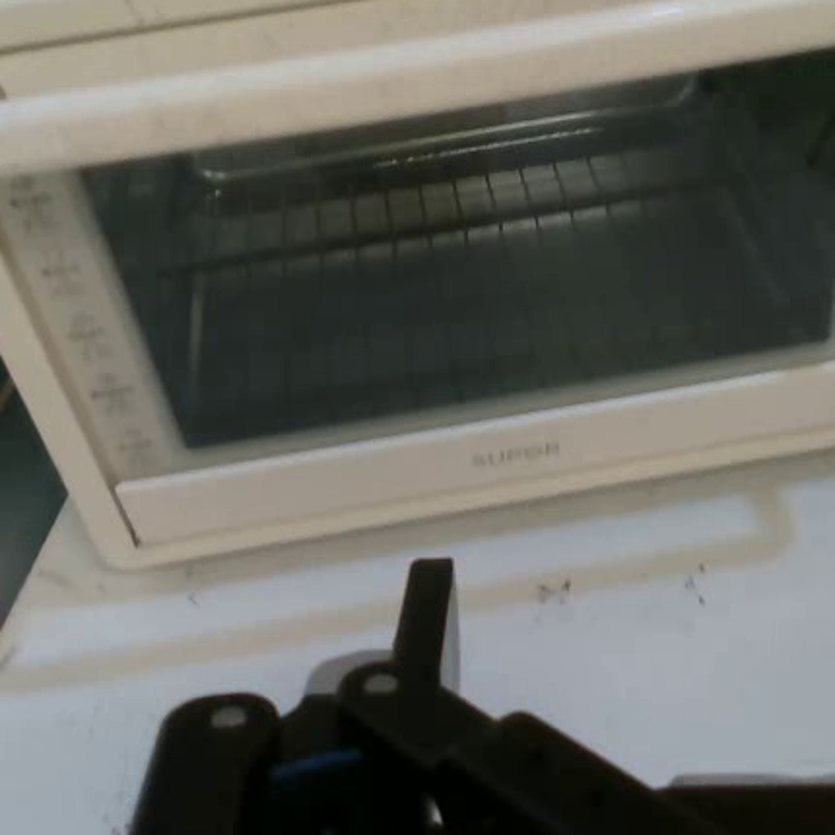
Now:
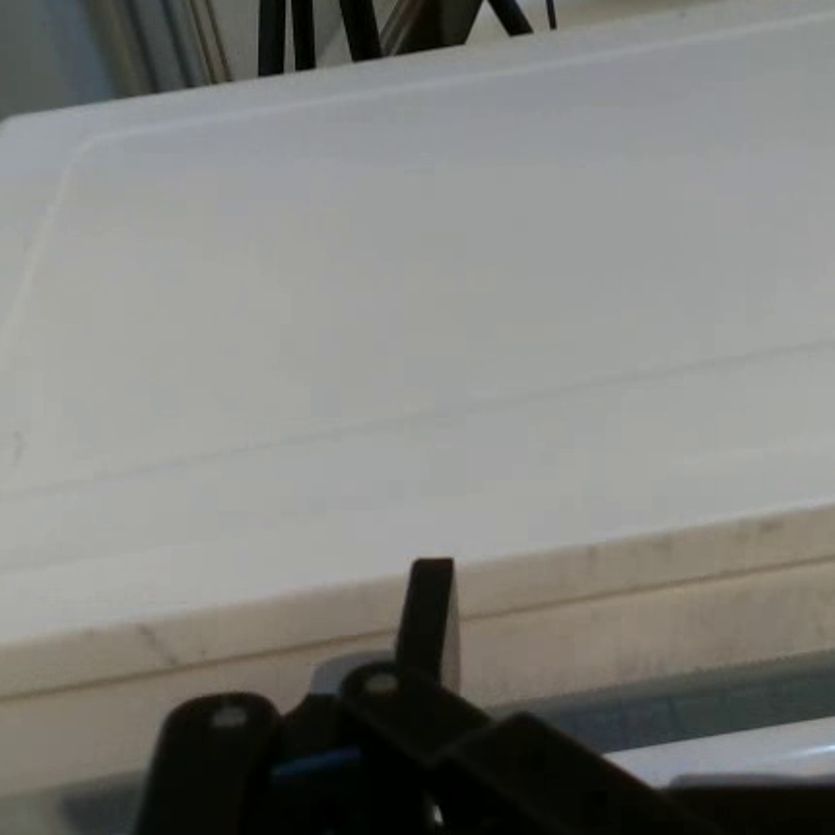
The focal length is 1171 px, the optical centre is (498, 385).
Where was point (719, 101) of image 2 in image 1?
out of view
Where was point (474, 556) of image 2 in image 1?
out of view
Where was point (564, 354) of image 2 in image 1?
out of view
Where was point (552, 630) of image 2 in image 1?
[378, 14]
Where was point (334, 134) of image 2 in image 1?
out of view
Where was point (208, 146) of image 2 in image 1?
out of view
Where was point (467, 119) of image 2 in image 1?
out of view
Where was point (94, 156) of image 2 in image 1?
out of view
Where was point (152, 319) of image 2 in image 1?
out of view
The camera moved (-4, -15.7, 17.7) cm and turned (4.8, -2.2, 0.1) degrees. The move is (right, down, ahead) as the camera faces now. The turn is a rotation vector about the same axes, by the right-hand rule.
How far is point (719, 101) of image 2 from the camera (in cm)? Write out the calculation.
In image 1: out of view, so can't triangulate
Depth ≈ 43.7 cm
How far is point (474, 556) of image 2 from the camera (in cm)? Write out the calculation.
In image 1: out of view, so can't triangulate
Depth ≈ 26.1 cm
